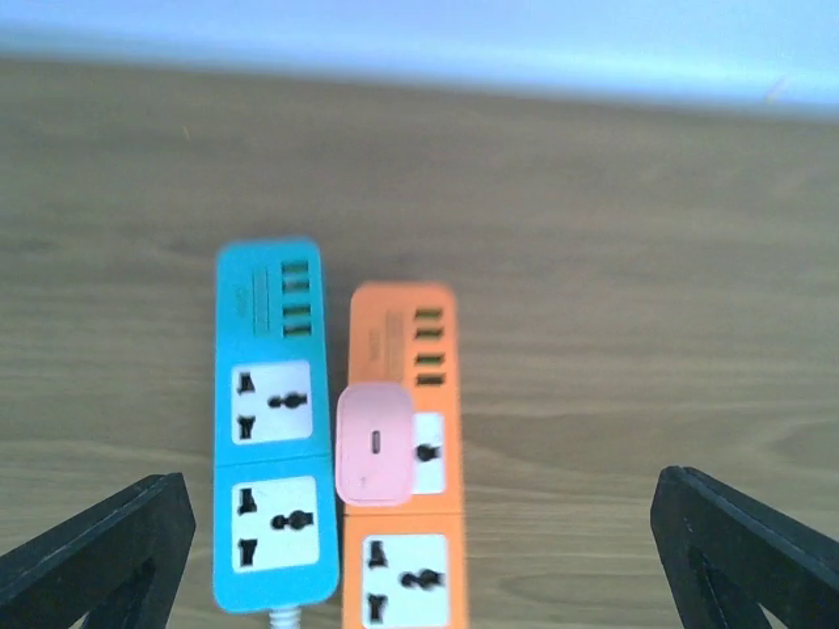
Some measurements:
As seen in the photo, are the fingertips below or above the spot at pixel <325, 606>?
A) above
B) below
A
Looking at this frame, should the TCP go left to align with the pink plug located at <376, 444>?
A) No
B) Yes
B
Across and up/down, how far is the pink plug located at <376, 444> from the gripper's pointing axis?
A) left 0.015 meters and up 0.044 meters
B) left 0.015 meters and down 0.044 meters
B
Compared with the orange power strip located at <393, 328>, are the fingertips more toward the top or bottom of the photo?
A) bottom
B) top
A
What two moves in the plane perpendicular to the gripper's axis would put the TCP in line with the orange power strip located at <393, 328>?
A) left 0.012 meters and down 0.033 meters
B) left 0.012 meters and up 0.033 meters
A
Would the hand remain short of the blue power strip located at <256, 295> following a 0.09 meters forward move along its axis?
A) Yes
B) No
A
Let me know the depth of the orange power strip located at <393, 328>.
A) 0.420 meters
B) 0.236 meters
B
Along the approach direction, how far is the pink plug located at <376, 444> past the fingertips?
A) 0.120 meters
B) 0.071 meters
B
